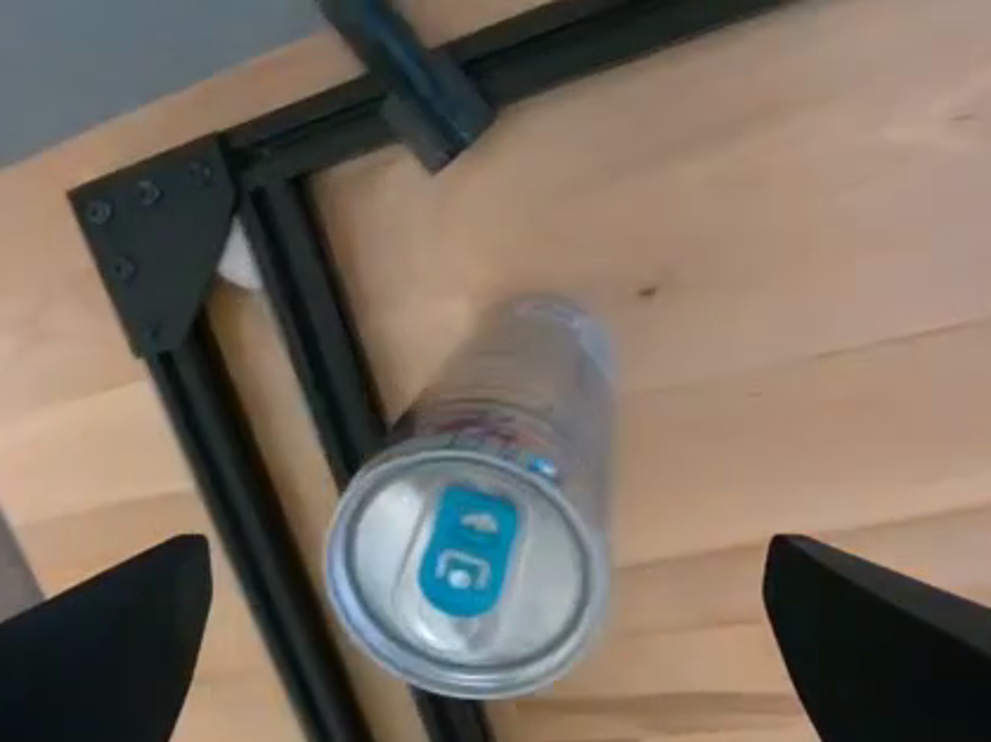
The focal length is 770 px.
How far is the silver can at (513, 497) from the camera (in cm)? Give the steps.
Real size ~ 4.9 cm
Edges: (344, 494), (607, 499)
Size in the image = sqrt((607 - 344)**2 + (499 - 494)**2) = 263 px
Distance = focal length * real size / size in the image = 770 * 4.9 / 263 = 14.3 cm
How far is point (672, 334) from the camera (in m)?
0.243
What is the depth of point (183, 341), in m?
0.266
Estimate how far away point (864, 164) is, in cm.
21.2
